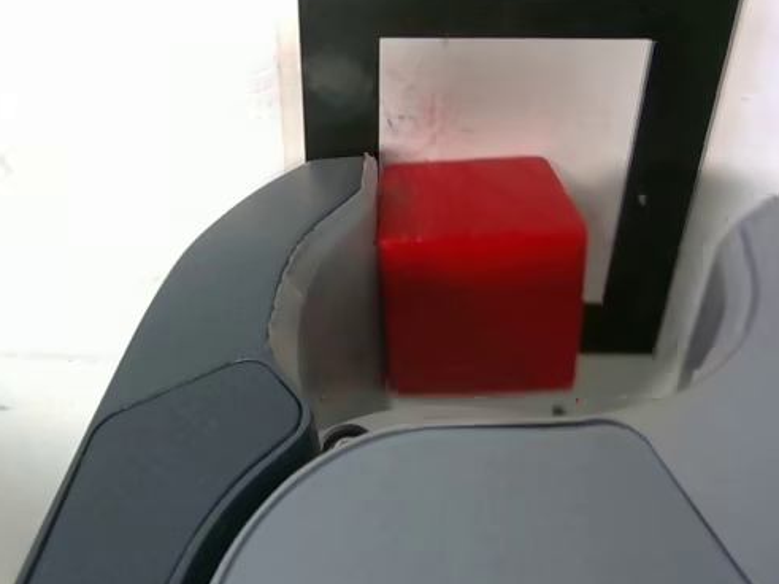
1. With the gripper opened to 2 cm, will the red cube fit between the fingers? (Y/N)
N
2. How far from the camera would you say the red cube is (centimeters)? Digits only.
11.5
